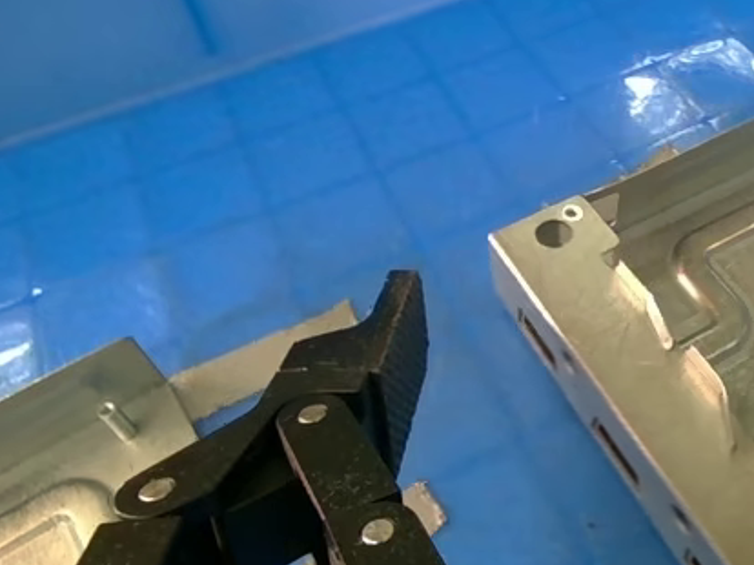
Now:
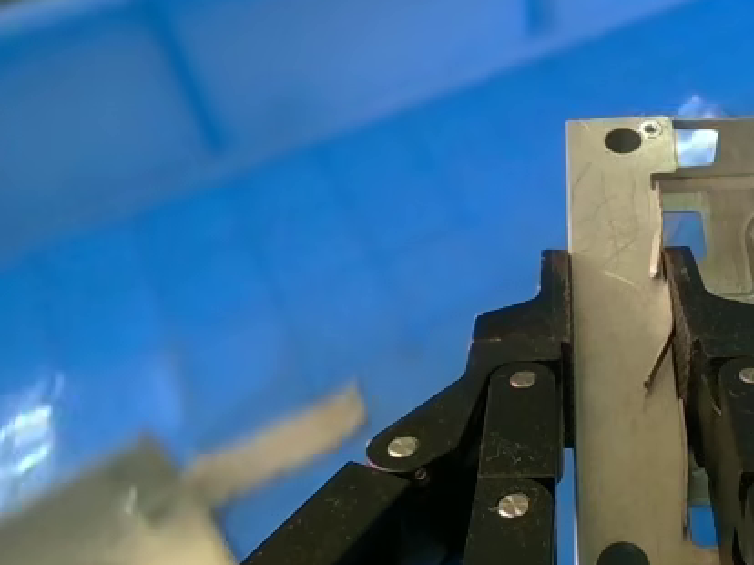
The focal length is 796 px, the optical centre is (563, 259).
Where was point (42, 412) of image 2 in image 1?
[18, 317]
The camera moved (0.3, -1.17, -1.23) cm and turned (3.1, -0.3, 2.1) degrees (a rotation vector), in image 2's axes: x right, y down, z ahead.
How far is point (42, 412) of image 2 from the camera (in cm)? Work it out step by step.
Match in image 1: (18, 317)
Lens distortion: small
Without the rotation = (18, 317) rotated by (-3.1, 0.3, -2.1) degrees = (24, 380)
Shift in y = 380 − 412 = -32 px
Pixels from centre = 380 − 259 = 121 px
Depth = (focal length × move down − pixels from centre × move ahead) ÷ shift = (796 × (-1.17) − 121 × (-1.23)) ÷ (-32) = (-931.32 − (-148.83)) ÷ (-32) = -782.49 ÷ (-32) = 24.5 cm
